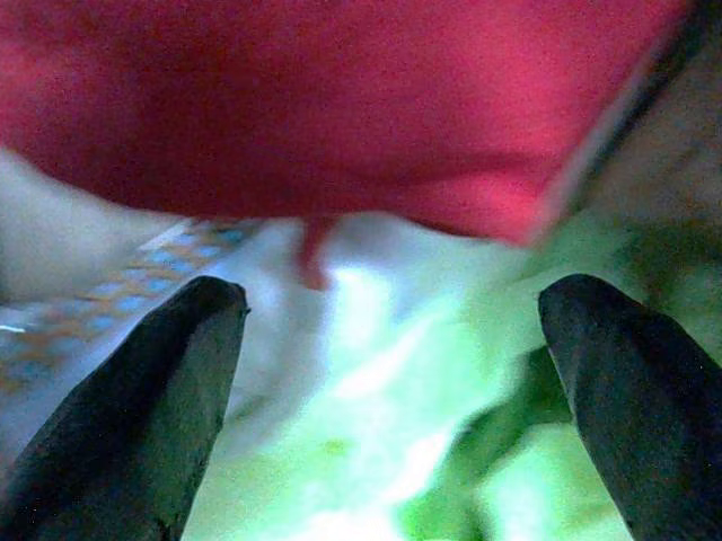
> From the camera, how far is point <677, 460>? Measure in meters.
It's roughly 0.060 m from the lens.
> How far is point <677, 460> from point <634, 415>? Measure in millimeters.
~10 mm
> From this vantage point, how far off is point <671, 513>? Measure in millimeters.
Approximately 63 mm.
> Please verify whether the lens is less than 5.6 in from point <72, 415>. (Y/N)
Y
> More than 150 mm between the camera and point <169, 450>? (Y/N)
N
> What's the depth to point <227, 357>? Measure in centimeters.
9.3 cm.
